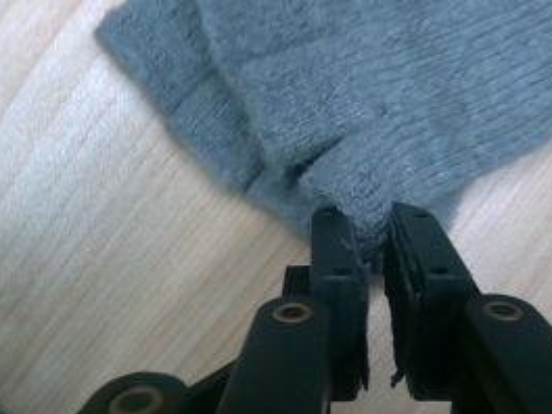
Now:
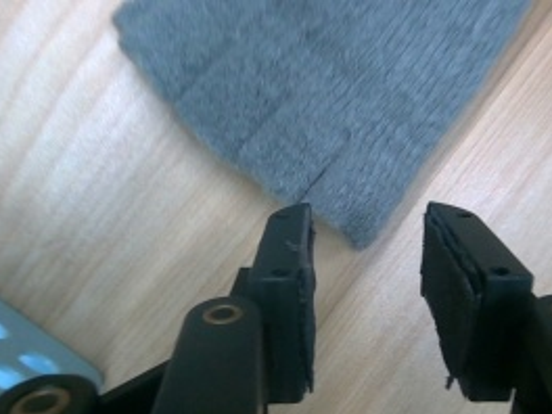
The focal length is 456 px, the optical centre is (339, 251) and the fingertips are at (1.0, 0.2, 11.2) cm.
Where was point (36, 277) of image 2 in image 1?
out of view
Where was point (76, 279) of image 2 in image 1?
[34, 339]
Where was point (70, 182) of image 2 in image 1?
[24, 217]
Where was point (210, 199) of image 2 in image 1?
[204, 238]
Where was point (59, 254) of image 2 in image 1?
[12, 308]
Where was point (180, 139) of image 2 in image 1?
[167, 162]
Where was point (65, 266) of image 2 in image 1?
[20, 324]
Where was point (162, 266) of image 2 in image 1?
[144, 322]
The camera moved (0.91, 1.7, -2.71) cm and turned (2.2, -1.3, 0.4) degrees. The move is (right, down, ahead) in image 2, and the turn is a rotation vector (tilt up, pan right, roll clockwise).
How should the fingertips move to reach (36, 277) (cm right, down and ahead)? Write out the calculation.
In image 1: out of view, so can't triangulate
Depth by eye ≈ 13.1 cm
Right of the camera = (x − centre x) × depth / focal length = (36 − 339) × 13.1 / 456 = -8.7 cm
Down from the camera = (y − centre y) × depth / focal length = (277 − 251) × 13.1 / 456 = 0.7 cm
From the fingertips = (right, down, depth) − fingertips = (-8.7, 0.7, 13.1) − (1.0, 0.2, 11.2) = (-9.7, 0.5, 1.9) cm
Would the fingertips close on that exact spot? no
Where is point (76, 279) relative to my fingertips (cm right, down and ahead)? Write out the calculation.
In image 1: (34, 339)
Lens distortion: small
Corrected for the turn = (34, 339) rotated by (-2.2, 1.3, -0.4) degrees = (47, 358)
Shift in y = 358 − 279 = 79 px
Pixels from centre = 358 − 251 = 107 px
Depth = (focal length × move down − pixels from centre × move ahead) / shift = (456 × 1.7 − 107 × (-2.71)) / 79 = (775.2 − (-289.97)) / 79 = 1065.17 / 79 = 13.5 cm
Right of the camera = (x − centre x) × depth / focal length = (76 − 339) × 13.5 / 456 = -7.8 cm
Down from the camera = (y − centre y) × depth / focal length = (279 − 251) × 13.5 / 456 = 0.8 cm
From the fingertips = (right, down, depth) − fingertips = (-7.8, 0.8, 13.5) − (1.0, 0.2, 11.2) = (-8.8, 0.6, 2.3) cm
Would the fingertips close on that exact spot? no
